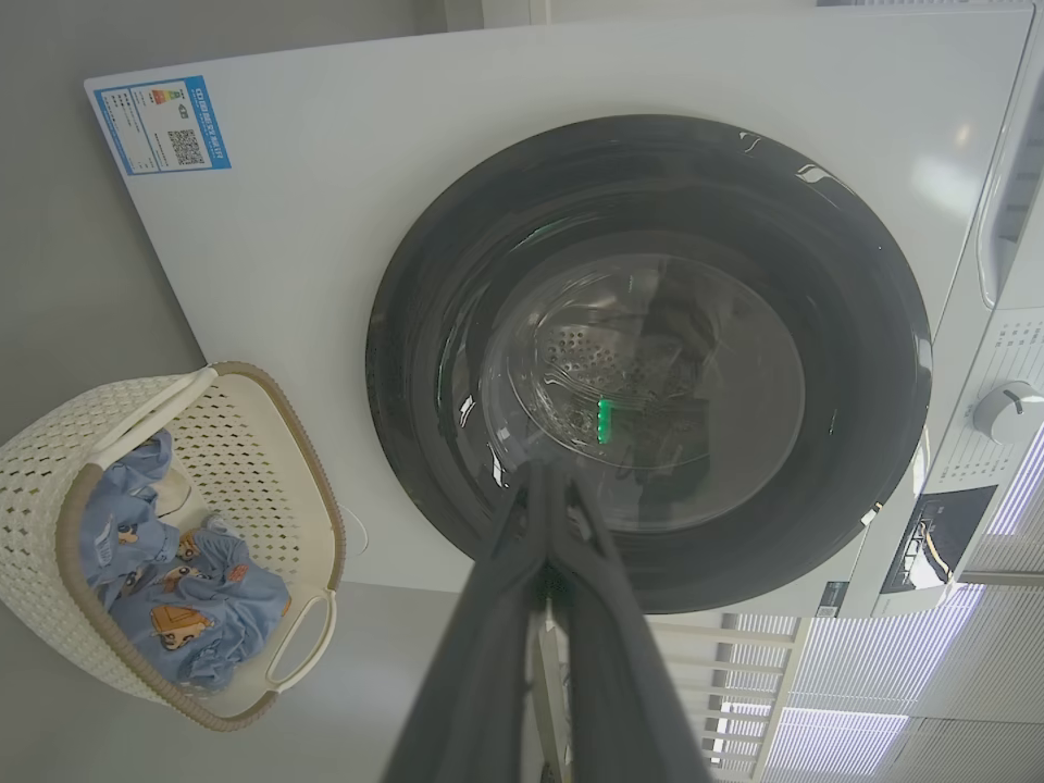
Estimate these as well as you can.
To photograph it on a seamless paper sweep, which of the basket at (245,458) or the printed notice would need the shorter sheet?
the printed notice

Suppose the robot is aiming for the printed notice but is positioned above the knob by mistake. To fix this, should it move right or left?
left

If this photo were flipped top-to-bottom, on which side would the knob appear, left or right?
right

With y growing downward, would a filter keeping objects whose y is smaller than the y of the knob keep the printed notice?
yes

